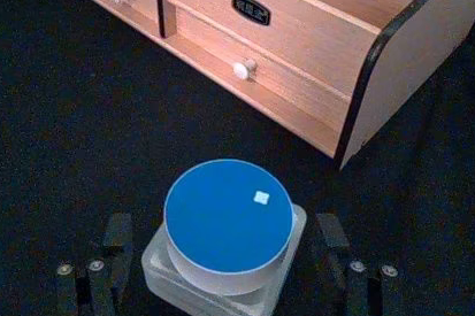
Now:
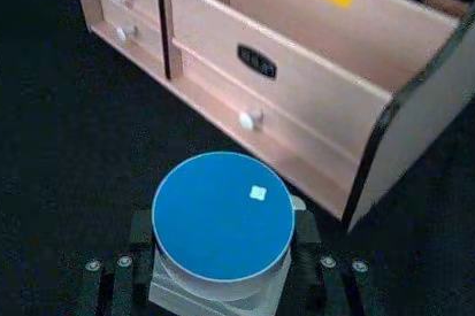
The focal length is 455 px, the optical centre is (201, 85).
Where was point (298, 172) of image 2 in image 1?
[291, 118]
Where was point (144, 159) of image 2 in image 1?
[142, 110]
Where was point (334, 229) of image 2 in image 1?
[327, 169]
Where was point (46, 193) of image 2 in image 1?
[49, 143]
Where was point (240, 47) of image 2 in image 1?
out of view
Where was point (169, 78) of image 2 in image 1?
[163, 36]
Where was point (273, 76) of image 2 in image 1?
[267, 23]
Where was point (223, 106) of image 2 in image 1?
[217, 60]
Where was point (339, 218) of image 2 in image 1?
[332, 157]
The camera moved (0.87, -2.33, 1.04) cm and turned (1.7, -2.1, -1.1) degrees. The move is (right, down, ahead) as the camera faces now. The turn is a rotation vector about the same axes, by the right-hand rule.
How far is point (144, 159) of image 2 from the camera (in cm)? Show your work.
Same point in image 1: (142, 110)
Lens distortion: small
With the camera's turn undone = (142, 110) rotated by (-1.7, 2.1, 1.1) degrees = (158, 122)
Disparity in y = 122 − 159 = -37 px
Pixels from centre = 122 − 85 = 37 px
Depth = (focal length × move down − pixels from centre × move ahead) / disparity = (455 × (-2.33) − 37 × 1.04) / (-37) = (-1060.15 − 38.48) / (-37) = -1098.63 / (-37) = 29.7 cm
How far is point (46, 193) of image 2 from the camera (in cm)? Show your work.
Same point in image 1: (49, 143)
Lens distortion: small
With the camera's turn undone = (49, 143) rotated by (-1.7, 2.1, 1.1) degrees = (66, 153)
Disparity in y = 153 − 193 = -40 px
Pixels from centre = 153 − 85 = 68 px
Depth = (focal length × move down − pixels from centre × move ahead) / disparity = (455 × (-2.33) − 68 × 1.04) / (-40) = (-1060.15 − 70.72) / (-40) = -1130.87 / (-40) = 28.3 cm
